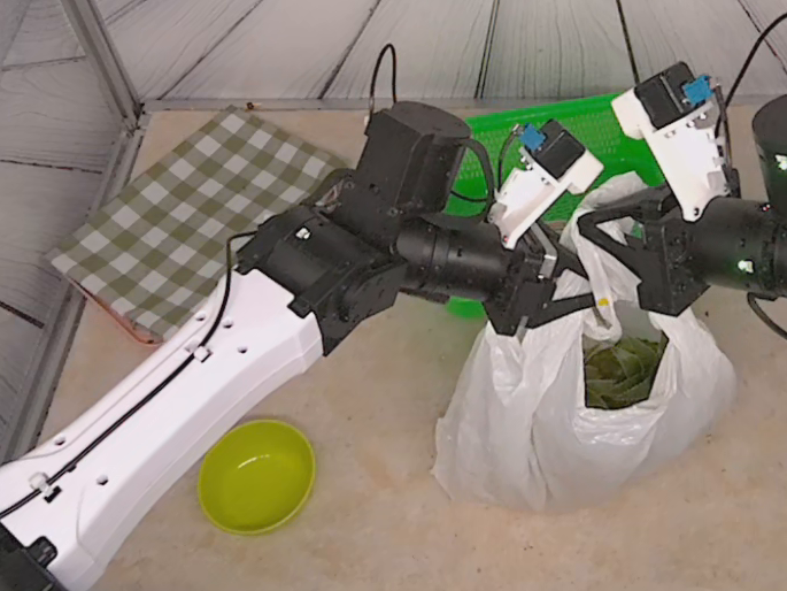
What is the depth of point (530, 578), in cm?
83.0
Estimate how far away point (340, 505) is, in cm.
87.5
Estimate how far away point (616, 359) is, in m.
0.787
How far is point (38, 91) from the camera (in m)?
1.049
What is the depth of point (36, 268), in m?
1.035
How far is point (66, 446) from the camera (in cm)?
44.1
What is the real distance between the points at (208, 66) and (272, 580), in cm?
69.7
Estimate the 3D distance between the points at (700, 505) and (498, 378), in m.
0.332
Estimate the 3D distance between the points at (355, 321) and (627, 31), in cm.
75.8
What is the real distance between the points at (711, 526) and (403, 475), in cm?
31.4
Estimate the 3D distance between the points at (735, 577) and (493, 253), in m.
0.457
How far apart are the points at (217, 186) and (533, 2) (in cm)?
48.2
